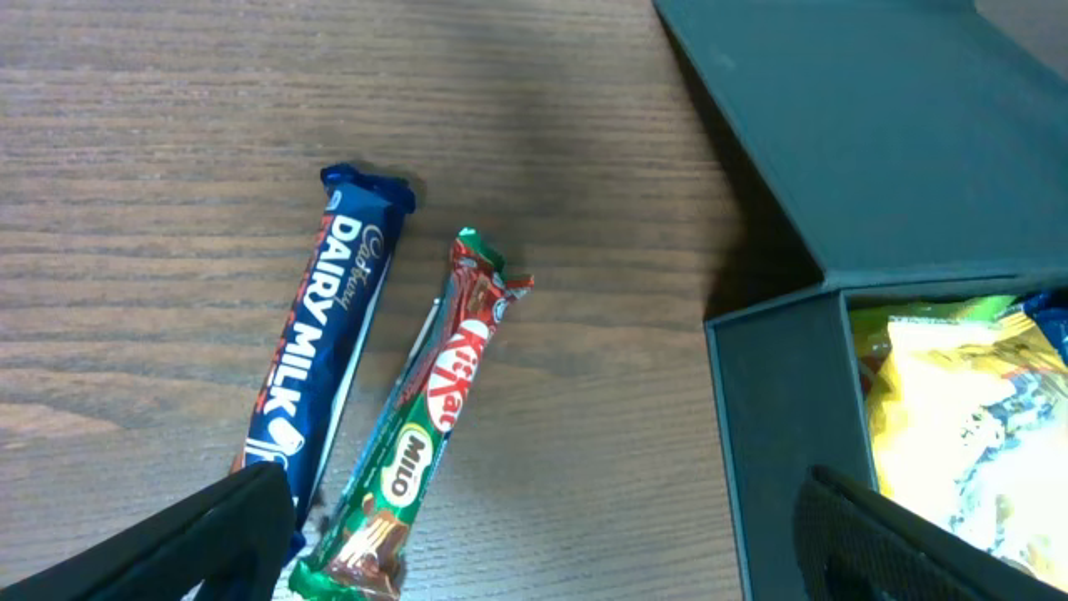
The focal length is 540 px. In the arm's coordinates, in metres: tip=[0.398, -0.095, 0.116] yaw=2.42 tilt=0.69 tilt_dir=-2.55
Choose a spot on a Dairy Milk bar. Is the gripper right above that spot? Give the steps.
Dairy Milk bar: at (326, 361)
Going straight down, the gripper lands at: (468, 448)
Offset right in the image ≈ -0.053 m
Offset up in the image ≈ 0.030 m
Image right, in the arm's axes = (cos(yaw), sin(yaw)) = (cos(2.42), sin(2.42)) = (-0.751, 0.661)
Image up, in the arm's axes = (-sin(yaw), cos(yaw)) = (-0.661, -0.751)
Move = offset right × image right + offset up × image up = -0.053 × (-0.751, 0.661) + 0.030 × (-0.661, -0.751) = (0.020, -0.058) m
Goal = tip + move = (0.398, -0.095) + (0.020, -0.058) = (0.418, -0.153) m
Length of the move = √(0.020² + (-0.058)²) = 0.061 m
Lined up (within 0.02 m)? 0.061 ≥ 0.02, so no
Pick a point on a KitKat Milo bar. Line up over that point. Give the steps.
KitKat Milo bar: at (424, 443)
Going straight down, the gripper lands at: (468, 448)
Offset right in the image ≈ -0.018 m
Offset up in the image ≈ 0.003 m
Image right, in the arm's axes = (cos(yaw), sin(yaw)) = (cos(2.42), sin(2.42)) = (-0.751, 0.661)
Image up, in the arm's axes = (-sin(yaw), cos(yaw)) = (-0.661, -0.751)
Move = offset right × image right + offset up × image up = -0.018 × (-0.751, 0.661) + 0.003 × (-0.661, -0.751) = (0.012, -0.014) m
Goal = tip + move = (0.398, -0.095) + (0.012, -0.014) = (0.410, -0.109) m
Length of the move = √(0.012² + (-0.014)²) = 0.018 m
Lined up before the move (within 0.02 m)? 0.018 < 0.02, so yes
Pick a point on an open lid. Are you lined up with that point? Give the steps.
Open lid: at (883, 136)
Going straight down, the gripper lands at: (468, 448)
Offset right in the image ≈ 0.159 m
Offset up in the image ≈ 0.127 m
Image right, in the arm's axes = (cos(yaw), sin(yaw)) = (cos(2.42), sin(2.42)) = (-0.751, 0.661)
Image up, in the arm's axes = (-sin(yaw), cos(yaw)) = (-0.661, -0.751)
Move = offset right × image right + offset up × image up = 0.159 × (-0.751, 0.661) + 0.127 × (-0.661, -0.751) = (-0.203, 0.010) m
Goal = tip + move = (0.398, -0.095) + (-0.203, 0.010) = (0.195, -0.085) m
Length of the move = √((-0.203)² + 0.010²) = 0.203 m
Lined up (within 0.02 m)? 0.203 ≥ 0.02, so no
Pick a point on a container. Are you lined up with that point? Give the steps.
Container: at (785, 436)
Going straight down, the gripper lands at: (468, 448)
Offset right in the image ≈ 0.113 m
Offset up in the image ≈ 0.006 m
Image right, in the arm's axes = (cos(yaw), sin(yaw)) = (cos(2.42), sin(2.42)) = (-0.751, 0.661)
Image up, in the arm's axes = (-sin(yaw), cos(yaw)) = (-0.661, -0.751)
Move = offset right × image right + offset up × image up = 0.113 × (-0.751, 0.661) + 0.006 × (-0.661, -0.751) = (-0.089, 0.070) m
Goal = tip + move = (0.398, -0.095) + (-0.089, 0.070) = (0.309, -0.025) m
Length of the move = √((-0.089)² + 0.070²) = 0.113 m
Lined up (within 0.02 m)? 0.113 ≥ 0.02, so no
